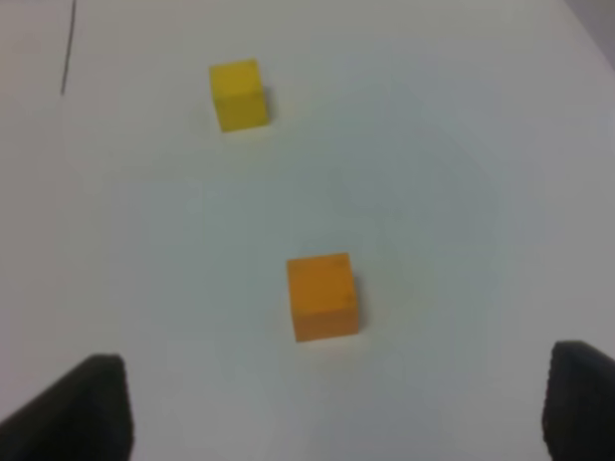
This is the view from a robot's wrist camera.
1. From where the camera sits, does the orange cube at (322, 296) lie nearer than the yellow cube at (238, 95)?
Yes.
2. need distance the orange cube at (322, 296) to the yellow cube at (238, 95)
The Euclidean distance from the orange cube at (322, 296) to the yellow cube at (238, 95) measures 17.1 cm.
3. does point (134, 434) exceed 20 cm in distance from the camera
No.
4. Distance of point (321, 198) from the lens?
Point (321, 198) sits 40.2 cm from the camera.
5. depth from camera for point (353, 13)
Along the camera's viewing axis, point (353, 13) is 52.2 cm out.
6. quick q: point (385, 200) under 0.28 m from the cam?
No.
